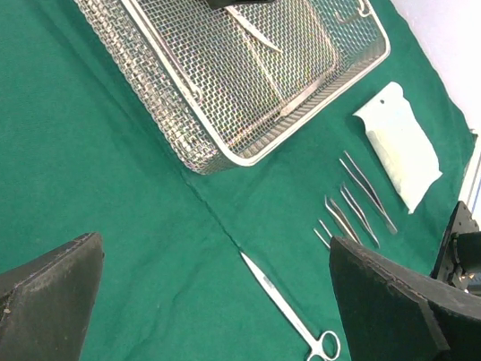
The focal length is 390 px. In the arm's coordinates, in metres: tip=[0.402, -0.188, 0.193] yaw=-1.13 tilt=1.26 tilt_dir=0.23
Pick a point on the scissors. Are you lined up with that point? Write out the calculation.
Scissors: at (317, 343)
Where the gripper would land, going straight down: (90, 282)
Error right in the image ≈ 0.239 m
Error up in the image ≈ -0.050 m
Image right, in the arm's axes = (cos(yaw), sin(yaw)) = (cos(-1.13), sin(-1.13)) = (0.427, -0.904)
Image up, in the arm's axes = (-sin(yaw), cos(yaw)) = (0.904, 0.427)
Move = error right * image right + error up * image up = 0.239 * (0.427, -0.904) + (-0.050) * (0.904, 0.427) = (0.057, -0.237) m
New position = tip + move = (0.402, -0.188) + (0.057, -0.237) = (0.459, -0.425) m
Distance to move = sqrt(0.057^2 + (-0.237)^2) = 0.244 m
Lined up (within 0.02 m)? 0.244 >= 0.02, so no
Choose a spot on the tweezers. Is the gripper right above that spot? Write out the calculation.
Tweezers: at (362, 182)
Where the gripper would land, going straight down: (90, 282)
Error right in the image ≈ 0.340 m
Error up in the image ≈ 0.149 m
Image right, in the arm's axes = (cos(yaw), sin(yaw)) = (cos(-1.13), sin(-1.13)) = (0.427, -0.904)
Image up, in the arm's axes = (-sin(yaw), cos(yaw)) = (0.904, 0.427)
Move = error right * image right + error up * image up = 0.340 * (0.427, -0.904) + 0.149 * (0.904, 0.427) = (0.280, -0.244) m
New position = tip + move = (0.402, -0.188) + (0.280, -0.244) = (0.682, -0.432) m
Distance to move = sqrt(0.280^2 + (-0.244)^2) = 0.371 m
Lined up (within 0.02 m)? 0.371 >= 0.02, so no
